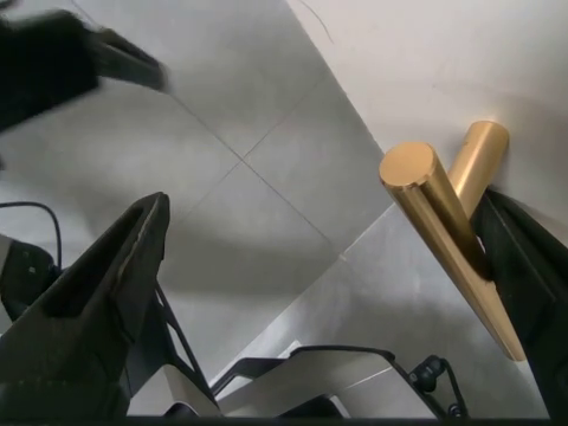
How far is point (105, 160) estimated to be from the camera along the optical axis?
1.796ft

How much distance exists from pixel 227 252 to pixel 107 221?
0.22 m

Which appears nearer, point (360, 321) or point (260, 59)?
point (260, 59)

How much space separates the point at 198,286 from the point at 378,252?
1.312 feet

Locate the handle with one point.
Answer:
[446,213]

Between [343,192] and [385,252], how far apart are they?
222 mm

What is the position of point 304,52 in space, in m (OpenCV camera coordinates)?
(0.030, -0.226, 0.544)

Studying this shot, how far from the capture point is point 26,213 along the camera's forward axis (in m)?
0.56

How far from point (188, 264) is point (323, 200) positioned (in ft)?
0.91

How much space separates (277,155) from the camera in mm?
633

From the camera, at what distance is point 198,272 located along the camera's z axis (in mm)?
743

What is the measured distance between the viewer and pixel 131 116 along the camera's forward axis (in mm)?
523

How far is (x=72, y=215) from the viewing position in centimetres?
58.8

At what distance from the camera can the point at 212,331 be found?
2.836 feet

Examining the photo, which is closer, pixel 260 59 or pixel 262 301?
pixel 260 59

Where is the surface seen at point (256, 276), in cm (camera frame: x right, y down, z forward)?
(-5.6, 13.0, 79.9)

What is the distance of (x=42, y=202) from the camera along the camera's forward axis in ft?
1.83
